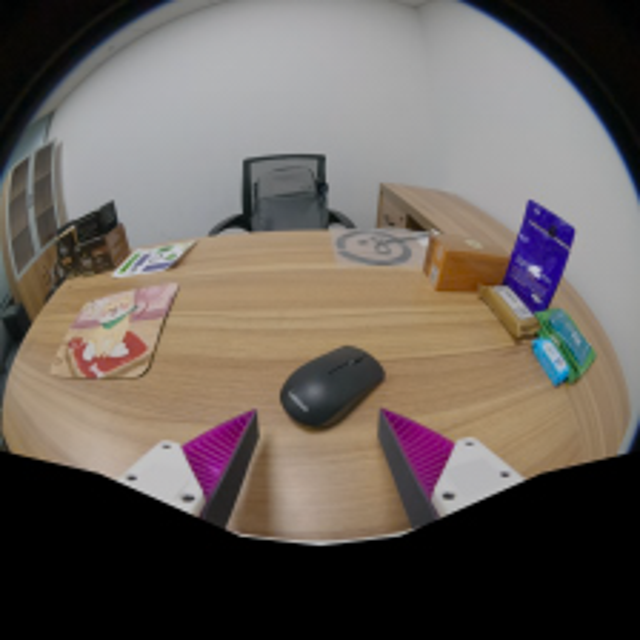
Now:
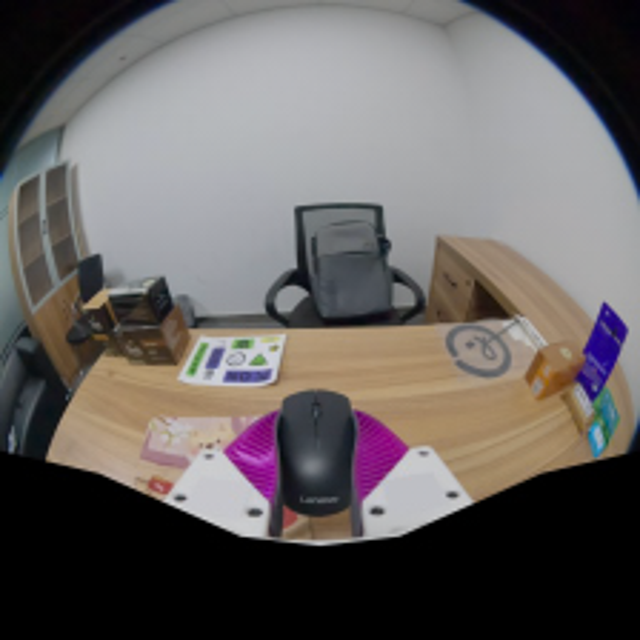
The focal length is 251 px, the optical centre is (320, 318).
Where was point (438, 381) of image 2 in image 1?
[313, 262]
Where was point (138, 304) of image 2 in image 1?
[92, 221]
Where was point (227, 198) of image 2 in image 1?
[189, 158]
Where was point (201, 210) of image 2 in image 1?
[166, 170]
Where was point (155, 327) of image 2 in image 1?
[102, 237]
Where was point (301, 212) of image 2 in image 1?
[249, 164]
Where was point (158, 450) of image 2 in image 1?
[83, 320]
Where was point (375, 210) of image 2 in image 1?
[318, 159]
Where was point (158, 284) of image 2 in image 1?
[108, 206]
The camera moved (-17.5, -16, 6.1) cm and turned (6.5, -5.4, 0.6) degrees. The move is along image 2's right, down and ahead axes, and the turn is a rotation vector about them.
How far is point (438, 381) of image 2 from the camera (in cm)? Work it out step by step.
In image 1: (313, 262)
Lens distortion: too large to triangulate
Depth ≈ 39.0 cm
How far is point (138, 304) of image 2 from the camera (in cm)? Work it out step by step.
In image 1: (92, 221)
Lens distortion: too large to triangulate
Depth ≈ 37.4 cm
